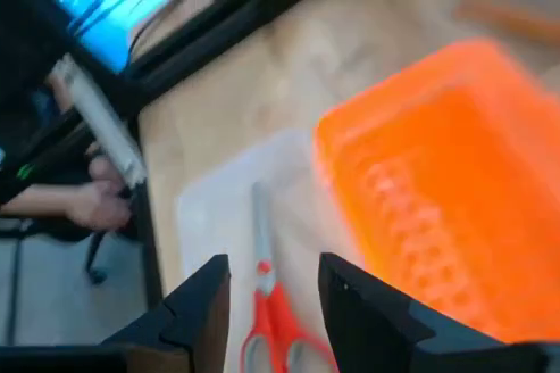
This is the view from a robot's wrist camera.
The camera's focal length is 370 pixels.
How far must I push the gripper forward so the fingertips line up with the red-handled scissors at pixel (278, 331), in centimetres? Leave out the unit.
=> 13.0
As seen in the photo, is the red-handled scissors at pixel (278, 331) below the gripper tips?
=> yes
